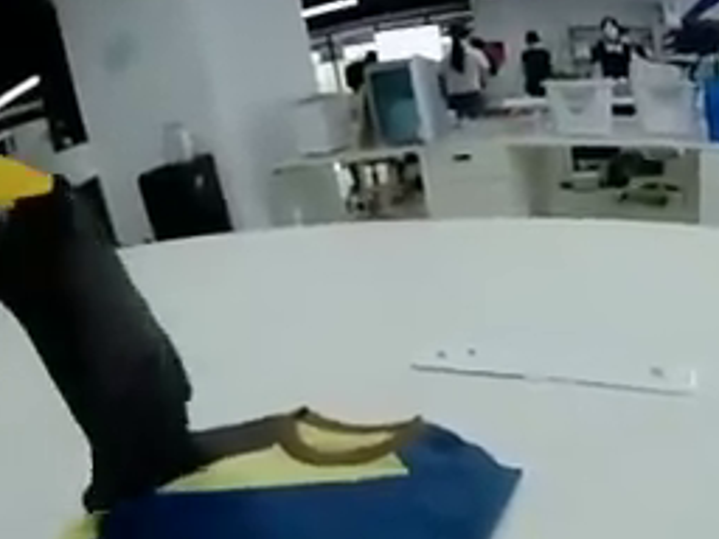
For the log: distance between the thin white strip at pixel [551, 366] and the brown collar at pixel [318, 425]? A rough figure will do. -> ~0.24 m
Distance of the brown collar at pixel [318, 425] from the lens? A rough figure will do. -> ~0.54 m
The dark sleeve at pixel [105, 357] is how far from the camera? A rough figure will do. -> ~0.36 m
Which is more close to camera, the thin white strip at pixel [551, 366] or the spot at pixel [324, 276]? -> the thin white strip at pixel [551, 366]
how far away is the spot at pixel [147, 99] from the camera in this shot
A rough figure will do. -> ~3.07 m
